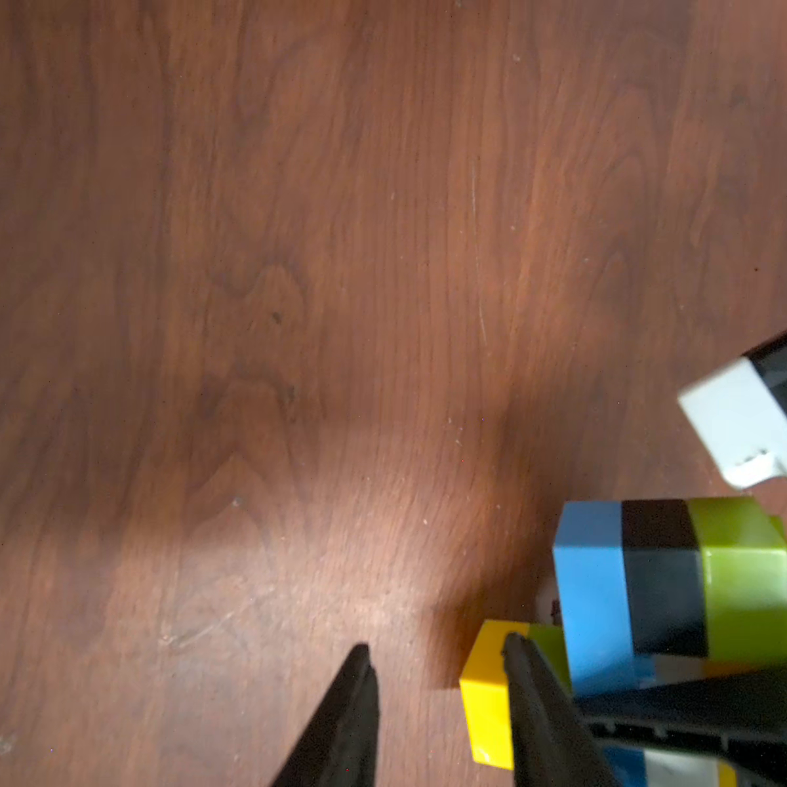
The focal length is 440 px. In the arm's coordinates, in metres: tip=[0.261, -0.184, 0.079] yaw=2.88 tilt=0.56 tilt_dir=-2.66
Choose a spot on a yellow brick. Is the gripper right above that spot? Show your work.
Yellow brick: at (484, 687)
Spot straight below the gripper: (372, 532)
Offset right in the picture ≈ 0.026 m
Offset up in the picture ≈ -0.040 m
Picture right, in the arm's axes = (cos(yaw), sin(yaw)) = (cos(2.88), sin(2.88)) = (-0.966, 0.259)
Picture up, in the arm's axes = (-sin(yaw), cos(yaw)) = (-0.259, -0.966)
Move = offset right * picture right + offset up * picture up = 0.026 * (-0.966, 0.259) + (-0.040) * (-0.259, -0.966) = (-0.015, 0.045) m
Target = tip + move = (0.261, -0.184) + (-0.015, 0.045) = (0.246, -0.139) m
Distance to move = sqrt((-0.015)^2 + 0.045^2) = 0.047 m
Lined up (within 0.02 m)? 0.047 >= 0.02, so no
